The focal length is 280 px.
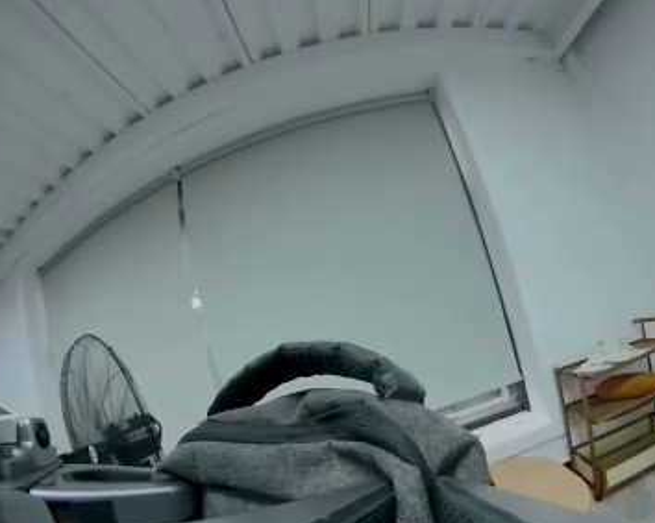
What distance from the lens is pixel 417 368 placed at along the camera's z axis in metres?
1.579

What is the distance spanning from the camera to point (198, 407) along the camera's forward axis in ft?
5.969

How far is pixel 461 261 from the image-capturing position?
169.8 centimetres

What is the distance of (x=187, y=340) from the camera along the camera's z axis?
6.385 feet

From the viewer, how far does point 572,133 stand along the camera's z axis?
157.2 centimetres

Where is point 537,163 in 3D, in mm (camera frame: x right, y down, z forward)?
(1299, -737, 1545)

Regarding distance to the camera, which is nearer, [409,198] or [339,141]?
[409,198]

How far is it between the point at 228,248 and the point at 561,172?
7.562 ft

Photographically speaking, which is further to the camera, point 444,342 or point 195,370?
point 195,370

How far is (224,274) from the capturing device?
1.995m

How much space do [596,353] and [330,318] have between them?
1615 millimetres

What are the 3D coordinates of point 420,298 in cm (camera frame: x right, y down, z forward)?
(57.3, 21.8, 168.5)

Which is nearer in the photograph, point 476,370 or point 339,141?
point 476,370

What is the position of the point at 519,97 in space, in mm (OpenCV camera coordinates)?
(1263, -1306, 1714)

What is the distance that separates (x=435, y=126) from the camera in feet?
6.552

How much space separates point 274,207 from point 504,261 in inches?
60.31

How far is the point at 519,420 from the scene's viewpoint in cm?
132.5

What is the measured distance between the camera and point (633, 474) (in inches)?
24.31

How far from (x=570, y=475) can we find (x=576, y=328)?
3.222 feet

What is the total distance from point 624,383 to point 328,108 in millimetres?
2716

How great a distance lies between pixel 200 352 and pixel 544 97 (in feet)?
10.147
